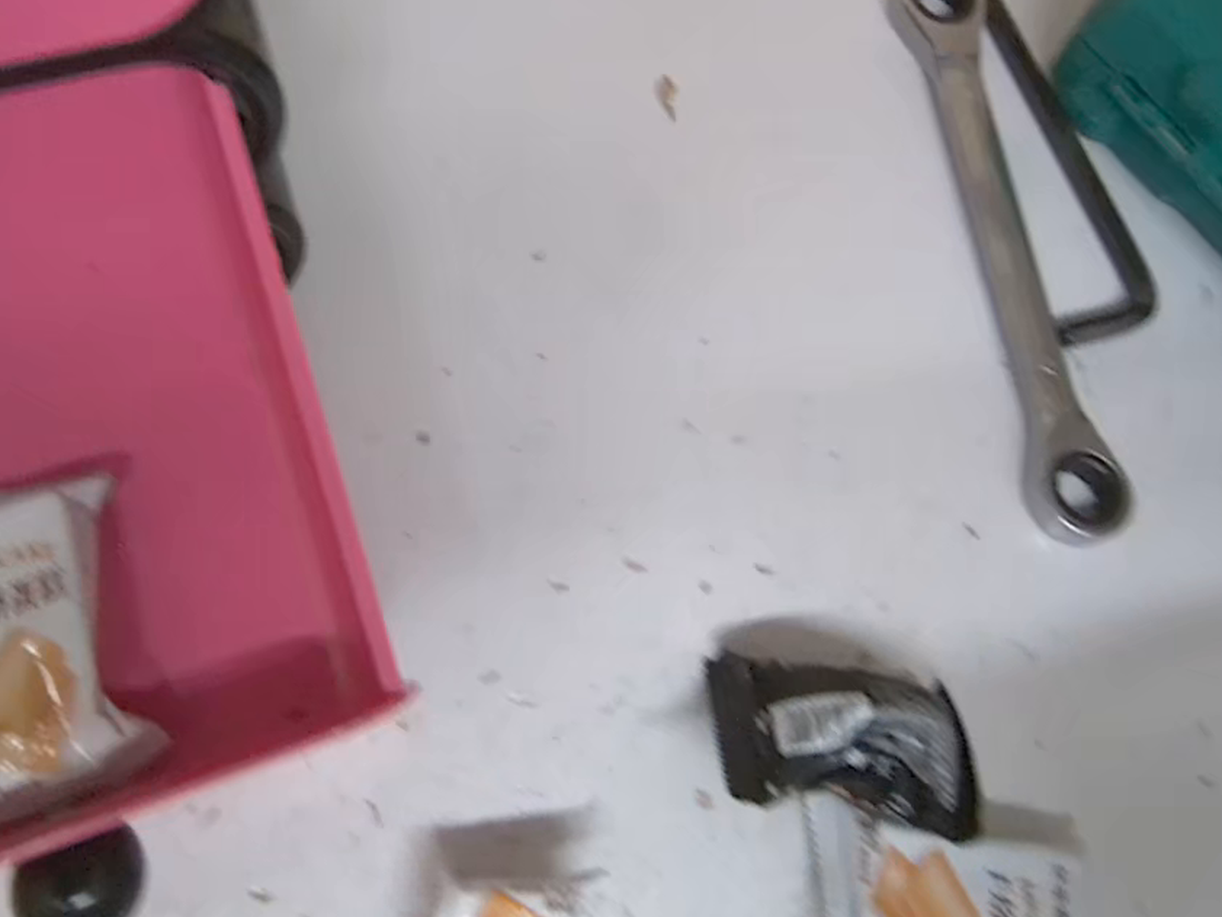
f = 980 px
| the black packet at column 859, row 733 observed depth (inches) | 11 |
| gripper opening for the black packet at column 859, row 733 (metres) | 0.03 |
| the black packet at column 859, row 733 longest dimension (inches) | 3 |
